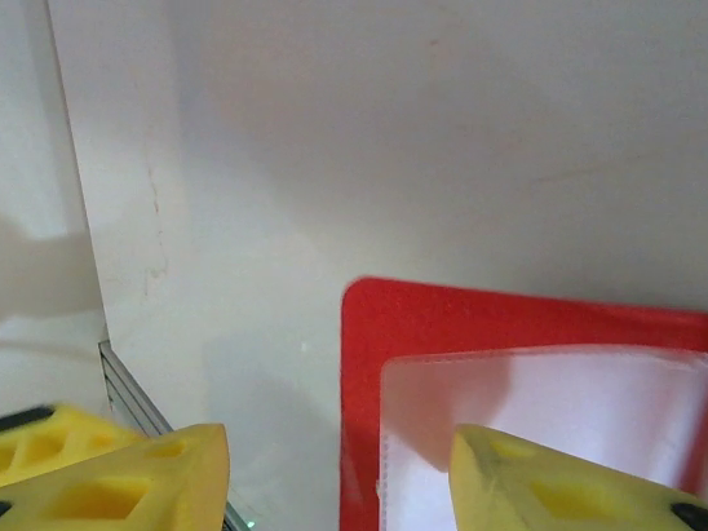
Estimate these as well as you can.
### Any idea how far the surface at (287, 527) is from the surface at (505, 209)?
0.227 m

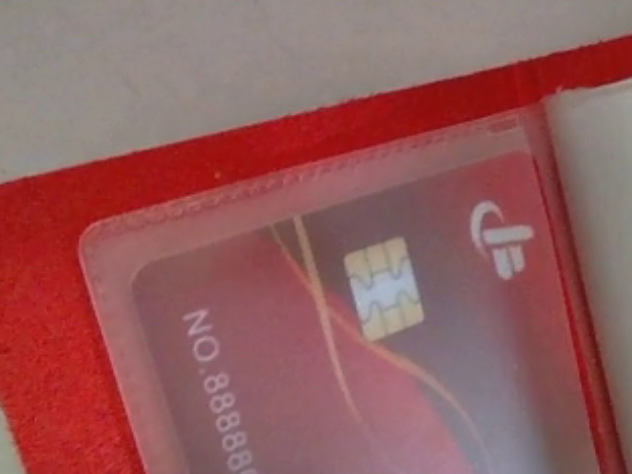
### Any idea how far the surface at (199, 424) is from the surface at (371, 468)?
0.023 m

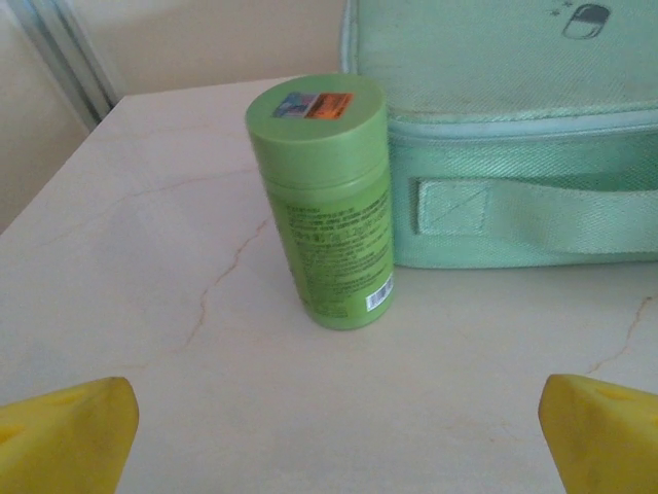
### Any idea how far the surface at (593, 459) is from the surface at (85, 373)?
0.217 m

